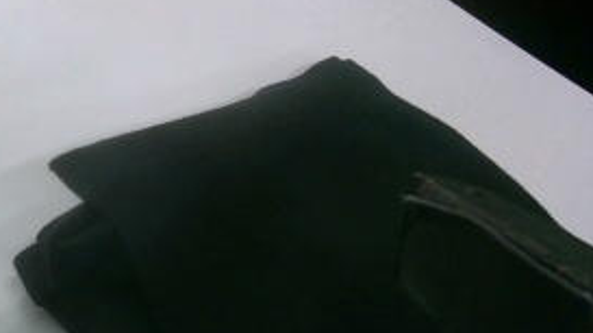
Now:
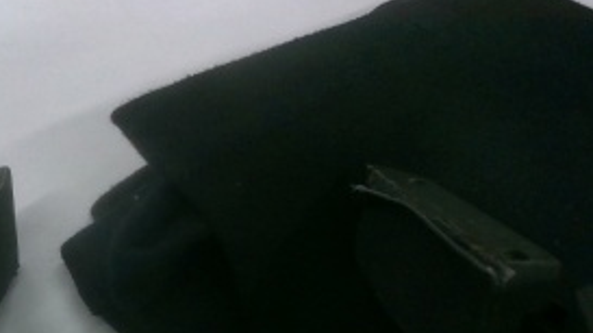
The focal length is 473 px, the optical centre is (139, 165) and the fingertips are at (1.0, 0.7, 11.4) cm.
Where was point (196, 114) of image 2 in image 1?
[115, 166]
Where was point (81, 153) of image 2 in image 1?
[28, 192]
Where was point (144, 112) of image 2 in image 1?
[75, 162]
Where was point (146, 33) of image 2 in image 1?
[80, 103]
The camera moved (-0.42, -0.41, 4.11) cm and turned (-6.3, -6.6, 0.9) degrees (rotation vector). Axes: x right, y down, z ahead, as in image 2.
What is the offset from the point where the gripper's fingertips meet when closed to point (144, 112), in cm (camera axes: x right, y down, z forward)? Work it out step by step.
Same point in image 1: (75, 162)
Lens distortion: small
Corrected for the turn = (75, 162) rotated by (6.3, 6.6, -0.9) degrees = (129, 111)
Parallax in x = 129 - 144 = -15 px
Pixels from centre = 129 - 139 = -10 px
Depth = (focal length × move right - pixels from centre × move ahead) / parallax = (473 × (-0.42) - (-10) × 4.11) / (-15) = (-198.66 - (-41.1)) / (-15) = -157.56 / (-15) = 10.5 cm
Right of the camera = (x - centre x) × depth / focal length = (144 - 139) × 10.5 / 473 = 0.1 cm
Down from the camera = (y - centre y) × depth / focal length = (112 - 165) × 10.5 / 473 = -1.2 cm
From the fingertips = (right, down, depth) - fingertips = (0.1, -1.2, 10.5) - (1.0, 0.7, 11.4) = (-0.9, -1.9, -0.9) cm
Between the fingers? no
